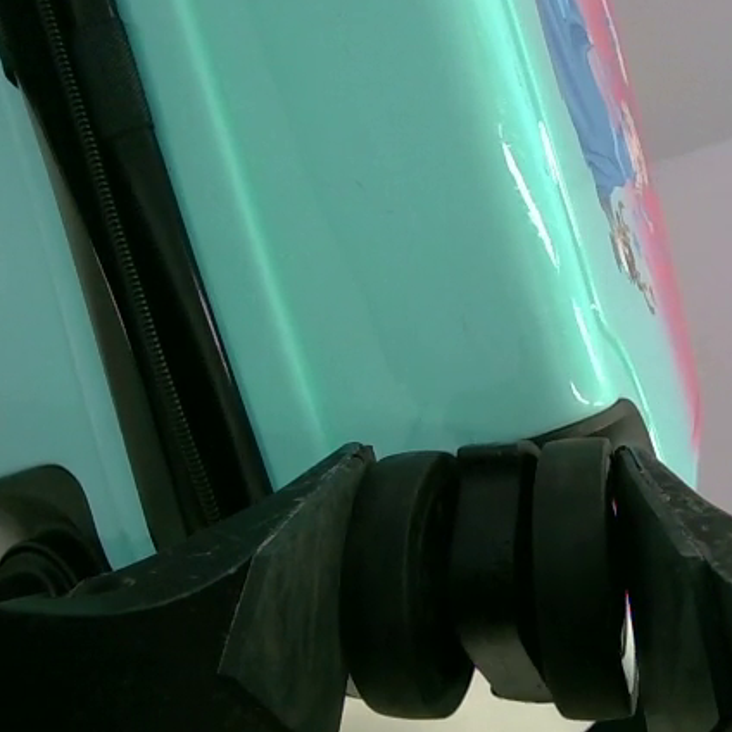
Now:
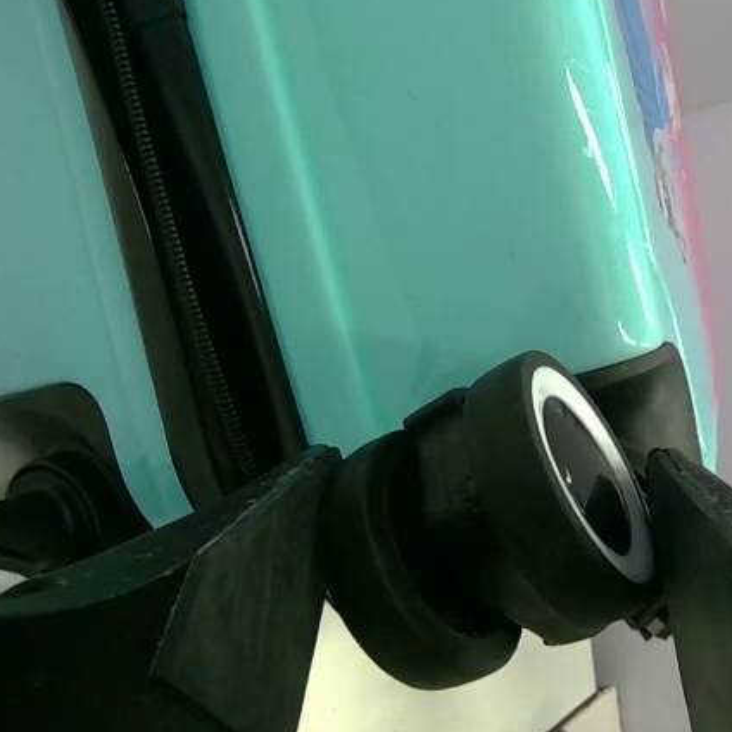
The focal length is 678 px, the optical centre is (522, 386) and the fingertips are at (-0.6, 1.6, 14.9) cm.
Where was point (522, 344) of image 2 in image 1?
[479, 411]
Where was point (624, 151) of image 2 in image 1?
[566, 220]
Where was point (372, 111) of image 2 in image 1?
[326, 200]
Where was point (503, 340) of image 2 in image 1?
[461, 408]
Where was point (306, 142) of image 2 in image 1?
[267, 233]
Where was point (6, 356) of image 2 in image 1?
out of view
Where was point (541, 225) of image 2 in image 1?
[490, 296]
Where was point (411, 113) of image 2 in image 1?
[362, 199]
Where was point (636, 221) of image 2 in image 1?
[581, 285]
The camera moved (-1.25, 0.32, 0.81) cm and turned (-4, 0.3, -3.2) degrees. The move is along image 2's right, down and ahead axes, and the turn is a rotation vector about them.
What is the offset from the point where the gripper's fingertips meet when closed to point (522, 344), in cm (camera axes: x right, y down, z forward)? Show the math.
Match in image 1: (479, 411)
Lens distortion: small
With the camera's turn undone = (479, 411) rotated by (4, -0.3, 3.2) degrees = (475, 361)
Disparity in x = 475 - 522 = -47 px
Pixels from centre = 475 - 522 = -47 px
Depth = (focal length * move right - pixels from centre * move ahead) / disparity = (678 * (-1.25) - (-47) * 0.81) / (-47) = (-847.5 - (-38.07)) / (-47) = -809.43 / (-47) = 17.2 cm
Right of the camera = (x - centre x) * depth / focal length = (522 - 522) * 17.2 / 678 = 0.0 cm
Down from the camera = (y - centre y) * depth / focal length = (344 - 386) * 17.2 / 678 = -1.1 cm
From the fingertips = (right, down, depth) - fingertips = (0.0, -1.1, 17.2) - (-0.6, 1.6, 14.9) = (0.6, -2.7, 2.3) cm
Between the fingers? no
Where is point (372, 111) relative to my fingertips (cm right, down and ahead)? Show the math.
Match in image 1: (326, 200)
Lens distortion: small
With the camera's turn undone = (326, 200) rotated by (4, -0.3, 3.2) degrees = (330, 137)
Disparity in x = 330 - 372 = -42 px
Pixels from centre = 330 - 522 = -192 px
Depth = (focal length * move right - pixels from centre * move ahead) / disparity = (678 * (-1.25) - (-192) * 0.81) / (-42) = (-847.5 - (-155.52)) / (-42) = -691.98 / (-42) = 16.5 cm
Right of the camera = (x - centre x) * depth / focal length = (372 - 522) * 16.5 / 678 = -3.7 cm
Down from the camera = (y - centre y) * depth / focal length = (111 - 386) * 16.5 / 678 = -6.7 cm
From the fingertips = (right, down, depth) - fingertips = (-3.7, -6.7, 16.5) - (-0.6, 1.6, 14.9) = (-3.1, -8.3, 1.6) cm
Between the fingers? no
